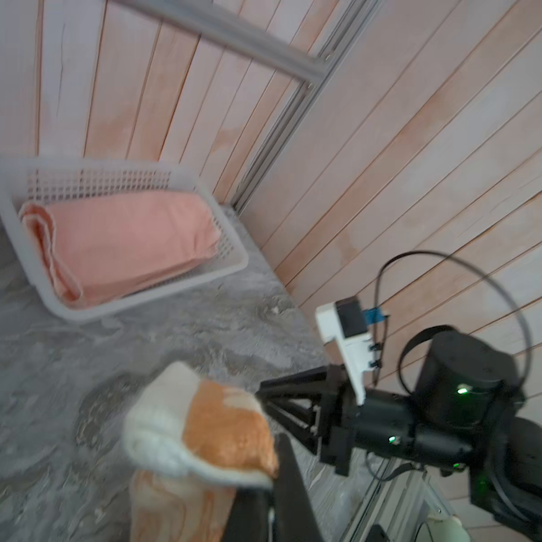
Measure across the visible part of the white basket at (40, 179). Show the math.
Physical span ≈ 34.7 cm
Edge pixels: (14, 248), (203, 188)
Apparent span = √((203 − 14)² + (248 − 188)²) = 198 px
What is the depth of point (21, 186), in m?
0.454
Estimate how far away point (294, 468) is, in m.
0.078
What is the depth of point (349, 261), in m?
0.737
